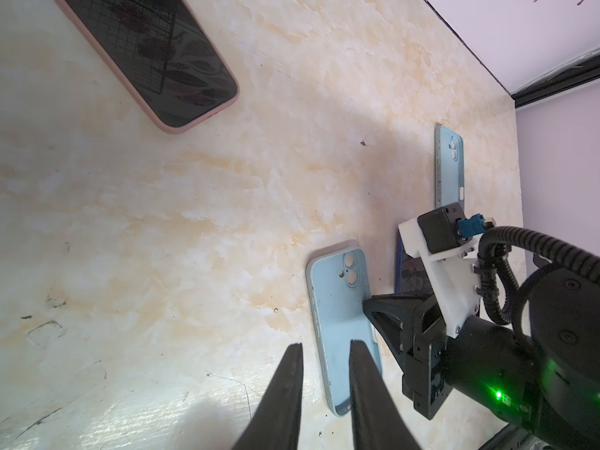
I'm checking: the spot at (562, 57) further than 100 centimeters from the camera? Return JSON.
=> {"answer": false}
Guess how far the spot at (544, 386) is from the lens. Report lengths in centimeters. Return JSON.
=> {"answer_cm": 12.2}
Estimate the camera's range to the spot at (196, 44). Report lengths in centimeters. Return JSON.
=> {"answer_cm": 20.5}
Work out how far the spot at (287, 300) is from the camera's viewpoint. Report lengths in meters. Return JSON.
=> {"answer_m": 0.241}
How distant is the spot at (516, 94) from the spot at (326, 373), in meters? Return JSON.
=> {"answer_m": 0.885}
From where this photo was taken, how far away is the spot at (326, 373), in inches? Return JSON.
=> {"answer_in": 10.0}
